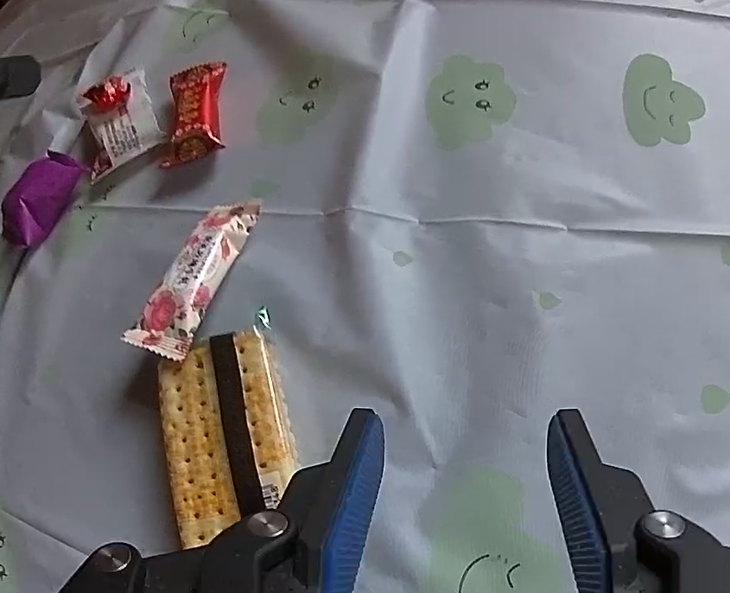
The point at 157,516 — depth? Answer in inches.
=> 7.3 in.
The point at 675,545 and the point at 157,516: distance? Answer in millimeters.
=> 184 mm.
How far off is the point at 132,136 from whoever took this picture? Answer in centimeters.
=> 27.2 cm.
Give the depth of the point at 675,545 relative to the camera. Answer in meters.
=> 0.061 m.
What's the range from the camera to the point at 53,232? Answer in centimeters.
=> 26.7 cm.
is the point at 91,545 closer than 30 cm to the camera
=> Yes.
